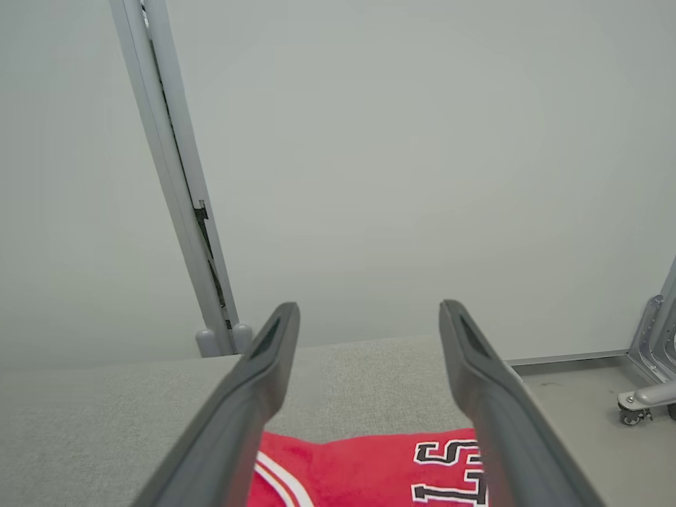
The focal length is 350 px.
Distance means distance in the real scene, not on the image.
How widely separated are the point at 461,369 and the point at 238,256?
2.053ft

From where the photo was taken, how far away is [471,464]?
0.24 metres

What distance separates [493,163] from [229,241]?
496mm

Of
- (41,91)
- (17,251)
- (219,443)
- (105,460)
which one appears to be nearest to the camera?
(219,443)

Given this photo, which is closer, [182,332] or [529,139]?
[529,139]

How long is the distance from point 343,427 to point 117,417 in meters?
0.23

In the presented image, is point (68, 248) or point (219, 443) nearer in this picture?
point (219, 443)

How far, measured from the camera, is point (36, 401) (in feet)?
1.24

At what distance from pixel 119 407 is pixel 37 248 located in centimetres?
43.0

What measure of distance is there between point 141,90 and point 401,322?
61.2 cm

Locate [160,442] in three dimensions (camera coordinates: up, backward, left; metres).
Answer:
(-0.171, -0.309, 0.161)

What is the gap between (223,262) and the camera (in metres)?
0.67

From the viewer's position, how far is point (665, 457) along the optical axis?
0.57m

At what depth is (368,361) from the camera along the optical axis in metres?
0.41

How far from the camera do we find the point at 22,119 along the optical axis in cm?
55.0

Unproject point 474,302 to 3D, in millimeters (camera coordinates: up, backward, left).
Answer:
(-106, -721, -294)

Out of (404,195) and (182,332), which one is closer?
(404,195)

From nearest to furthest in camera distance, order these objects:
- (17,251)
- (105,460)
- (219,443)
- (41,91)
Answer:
(219,443) < (105,460) < (41,91) < (17,251)

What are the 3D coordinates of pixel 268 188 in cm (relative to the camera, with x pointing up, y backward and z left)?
(11.0, -61.8, 11.9)

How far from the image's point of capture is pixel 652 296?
0.73 metres

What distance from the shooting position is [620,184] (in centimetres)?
63.0

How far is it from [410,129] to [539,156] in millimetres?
244

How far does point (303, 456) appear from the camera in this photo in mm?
251
